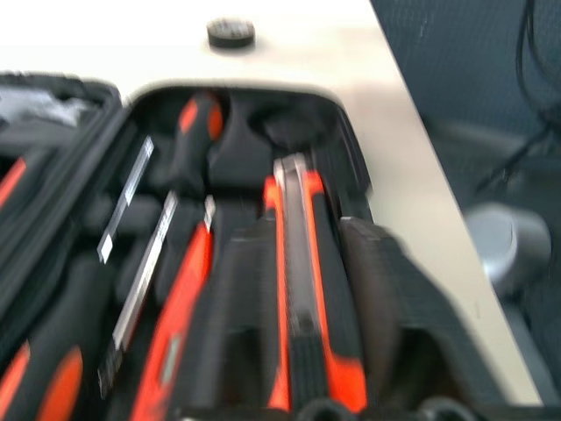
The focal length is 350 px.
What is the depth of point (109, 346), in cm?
12.4
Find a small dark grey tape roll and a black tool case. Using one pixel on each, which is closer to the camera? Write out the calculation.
Small dark grey tape roll: pixel (226, 32), depth ≈ 35.5 cm
Black tool case: pixel (63, 297), depth ≈ 13.0 cm
Compare the depths: 13.0 < 35.5
Closer: black tool case
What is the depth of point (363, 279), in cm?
7.3
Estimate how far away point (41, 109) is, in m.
0.221
